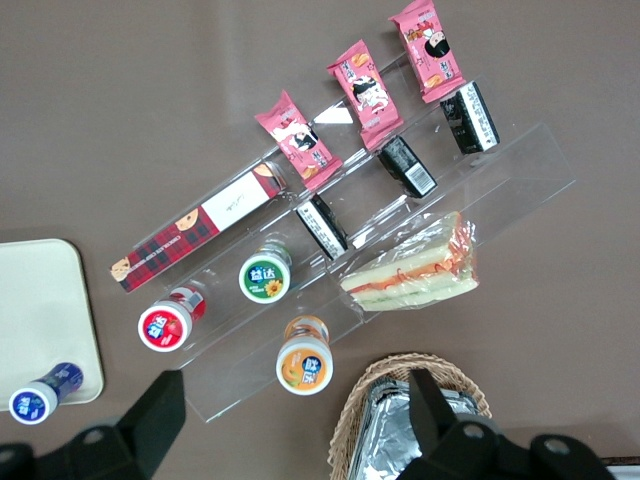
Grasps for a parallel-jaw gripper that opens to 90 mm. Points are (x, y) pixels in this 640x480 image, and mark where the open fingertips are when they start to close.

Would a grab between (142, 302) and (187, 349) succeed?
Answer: Yes

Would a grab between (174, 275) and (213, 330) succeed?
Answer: No

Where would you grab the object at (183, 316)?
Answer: [[149, 296], [195, 341]]

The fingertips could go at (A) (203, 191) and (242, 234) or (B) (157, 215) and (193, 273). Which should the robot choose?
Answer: A

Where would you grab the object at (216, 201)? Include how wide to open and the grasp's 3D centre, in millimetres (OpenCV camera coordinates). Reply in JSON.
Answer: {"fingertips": [[188, 206], [216, 246]], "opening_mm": 62, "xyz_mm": [-157, -18, 498]}

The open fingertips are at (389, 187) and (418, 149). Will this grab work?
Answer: Yes

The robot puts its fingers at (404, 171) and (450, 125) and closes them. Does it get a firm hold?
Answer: No

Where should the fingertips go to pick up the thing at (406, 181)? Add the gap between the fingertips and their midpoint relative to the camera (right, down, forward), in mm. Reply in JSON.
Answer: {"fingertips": [[386, 182], [421, 155]], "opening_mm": 53, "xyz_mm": [94, -85, 459]}

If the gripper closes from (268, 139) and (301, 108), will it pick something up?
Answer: Yes

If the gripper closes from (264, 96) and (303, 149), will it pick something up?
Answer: No

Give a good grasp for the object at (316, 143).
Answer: [[261, 142], [320, 123]]

